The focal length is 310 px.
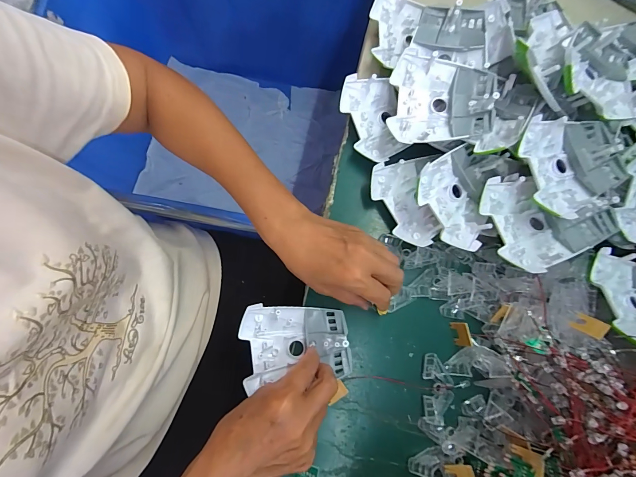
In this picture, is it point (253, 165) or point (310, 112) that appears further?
point (310, 112)

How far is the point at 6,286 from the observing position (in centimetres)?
19.6

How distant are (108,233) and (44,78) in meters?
0.138

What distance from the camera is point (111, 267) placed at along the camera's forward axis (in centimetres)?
28.6

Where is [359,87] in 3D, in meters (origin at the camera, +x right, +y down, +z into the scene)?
(0.049, -0.177, 0.369)

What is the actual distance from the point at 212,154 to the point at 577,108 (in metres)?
0.410

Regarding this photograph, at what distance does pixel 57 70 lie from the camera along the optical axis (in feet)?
0.730

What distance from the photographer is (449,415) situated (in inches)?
13.20

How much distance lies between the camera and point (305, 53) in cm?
74.4

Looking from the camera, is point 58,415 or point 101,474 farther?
point 101,474

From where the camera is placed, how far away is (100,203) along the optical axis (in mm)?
303

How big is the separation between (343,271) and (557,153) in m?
0.261

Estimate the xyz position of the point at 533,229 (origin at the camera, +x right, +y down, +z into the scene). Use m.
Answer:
(0.225, -0.009, 0.329)

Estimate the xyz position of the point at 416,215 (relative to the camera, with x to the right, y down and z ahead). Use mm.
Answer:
(115, -27, 369)

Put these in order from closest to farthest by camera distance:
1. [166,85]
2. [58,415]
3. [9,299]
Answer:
1. [9,299]
2. [58,415]
3. [166,85]

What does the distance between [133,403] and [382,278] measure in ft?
0.999

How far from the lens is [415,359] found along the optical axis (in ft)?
1.127

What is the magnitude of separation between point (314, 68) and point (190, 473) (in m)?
0.812

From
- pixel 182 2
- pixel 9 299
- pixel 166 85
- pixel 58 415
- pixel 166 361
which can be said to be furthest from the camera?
pixel 182 2

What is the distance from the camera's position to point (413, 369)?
34.1 cm

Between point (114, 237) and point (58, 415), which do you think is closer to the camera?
point (58, 415)

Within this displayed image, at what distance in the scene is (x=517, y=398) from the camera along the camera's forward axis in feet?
1.056

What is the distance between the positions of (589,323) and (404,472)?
235 mm
